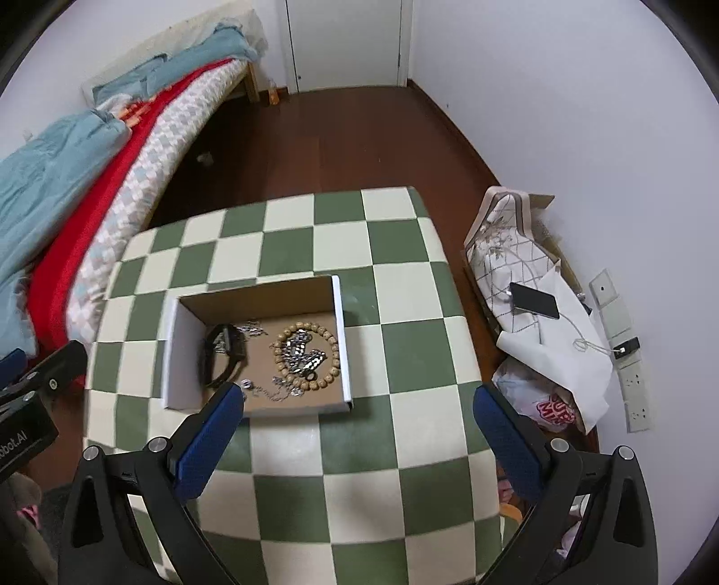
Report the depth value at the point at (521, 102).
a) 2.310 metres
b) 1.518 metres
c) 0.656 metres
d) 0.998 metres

c)

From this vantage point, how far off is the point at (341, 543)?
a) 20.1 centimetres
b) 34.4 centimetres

a)

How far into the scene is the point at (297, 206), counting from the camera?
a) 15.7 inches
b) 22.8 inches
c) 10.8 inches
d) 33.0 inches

a)

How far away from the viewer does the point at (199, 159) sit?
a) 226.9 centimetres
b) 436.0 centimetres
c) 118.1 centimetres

c)

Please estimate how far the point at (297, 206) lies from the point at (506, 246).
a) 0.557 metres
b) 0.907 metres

a)

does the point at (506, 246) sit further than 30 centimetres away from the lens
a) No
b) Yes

b)

